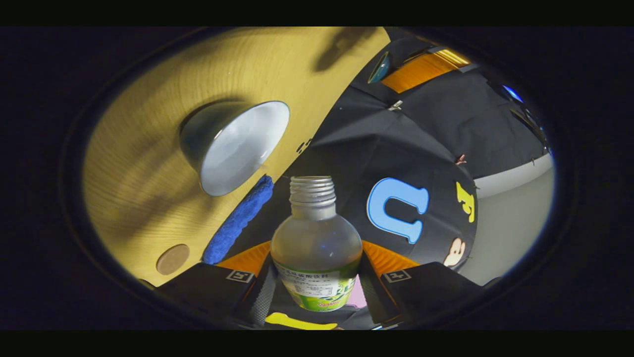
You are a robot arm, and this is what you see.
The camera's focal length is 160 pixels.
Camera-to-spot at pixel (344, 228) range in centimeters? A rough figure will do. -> 11 cm
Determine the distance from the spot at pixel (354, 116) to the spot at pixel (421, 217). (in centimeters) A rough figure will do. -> 56 cm
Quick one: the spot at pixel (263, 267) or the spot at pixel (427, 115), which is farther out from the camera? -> the spot at pixel (427, 115)
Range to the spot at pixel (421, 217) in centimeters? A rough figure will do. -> 57 cm
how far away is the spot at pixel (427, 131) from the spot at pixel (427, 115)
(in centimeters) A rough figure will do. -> 10 cm
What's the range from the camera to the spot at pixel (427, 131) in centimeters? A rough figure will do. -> 59 cm
